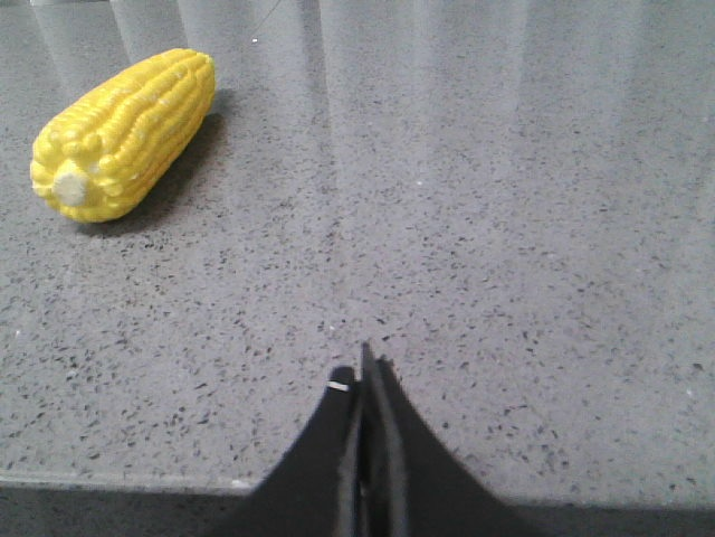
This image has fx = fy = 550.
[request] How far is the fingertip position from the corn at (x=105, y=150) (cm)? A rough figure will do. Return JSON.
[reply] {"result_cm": 17}
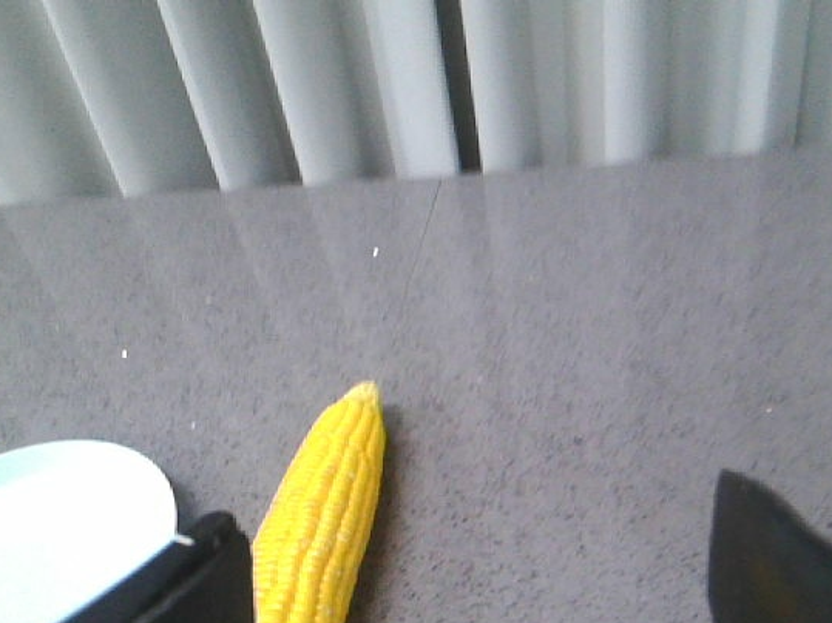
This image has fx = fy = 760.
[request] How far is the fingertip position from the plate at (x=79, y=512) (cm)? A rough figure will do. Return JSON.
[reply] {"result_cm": 37}
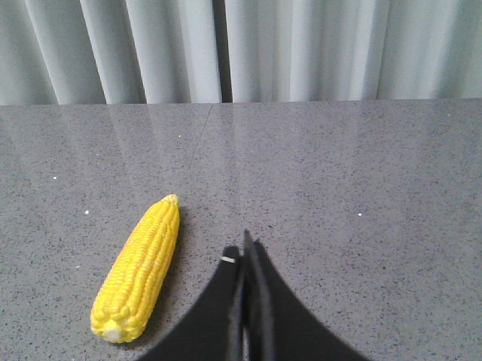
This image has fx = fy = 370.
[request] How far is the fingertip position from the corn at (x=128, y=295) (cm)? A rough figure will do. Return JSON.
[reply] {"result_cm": 22}
